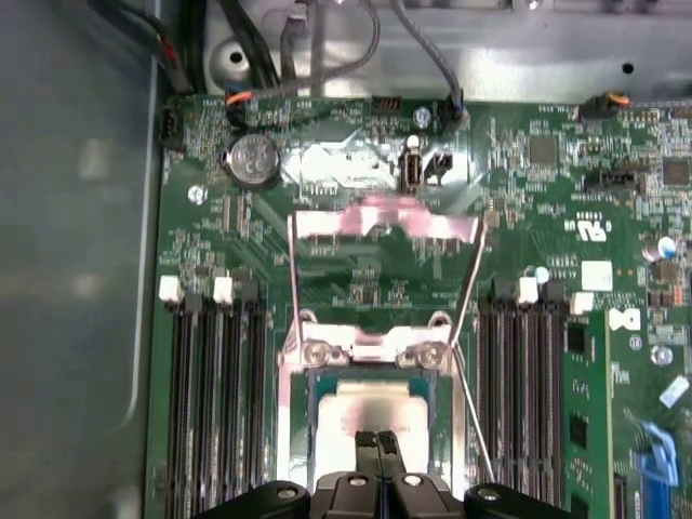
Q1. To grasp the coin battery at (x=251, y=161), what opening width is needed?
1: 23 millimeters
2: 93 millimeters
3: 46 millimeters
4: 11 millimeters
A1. 1

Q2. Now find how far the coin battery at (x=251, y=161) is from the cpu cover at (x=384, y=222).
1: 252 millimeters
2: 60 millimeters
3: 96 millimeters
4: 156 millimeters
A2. 2

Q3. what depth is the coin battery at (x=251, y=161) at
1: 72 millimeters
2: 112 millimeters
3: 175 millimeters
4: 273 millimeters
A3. 3

